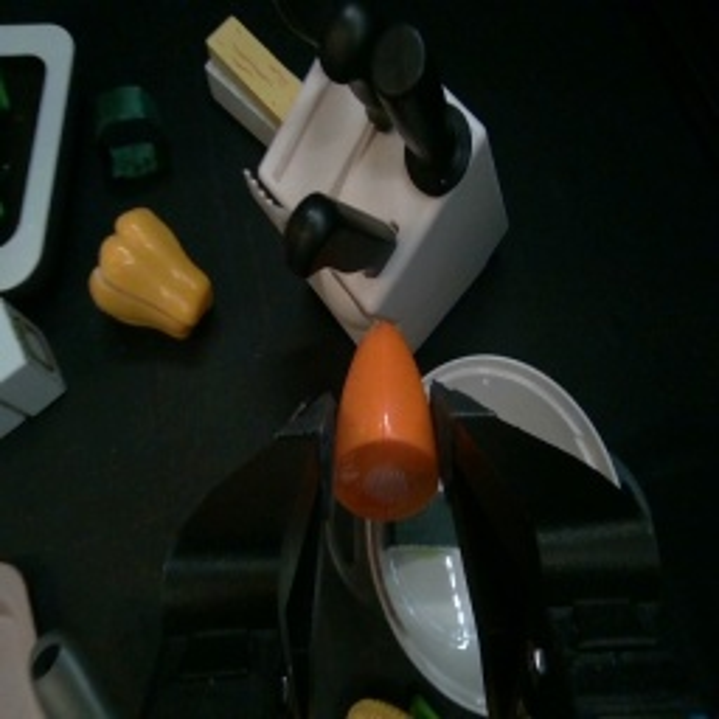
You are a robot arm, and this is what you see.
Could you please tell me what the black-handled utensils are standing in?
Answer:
A white knife block
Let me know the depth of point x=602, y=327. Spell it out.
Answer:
two hundred twenty-nine millimetres
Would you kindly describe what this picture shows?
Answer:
A black gripper holds an orange toy carrot above a dark surface, with a white oval dish, a white block with black handles, a yellow toy pepper and other items around it.
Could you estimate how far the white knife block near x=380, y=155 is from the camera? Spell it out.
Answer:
one hundred thirty millimetres
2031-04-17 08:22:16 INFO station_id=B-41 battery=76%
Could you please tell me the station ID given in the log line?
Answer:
B-41
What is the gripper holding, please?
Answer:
An orange toy carrot
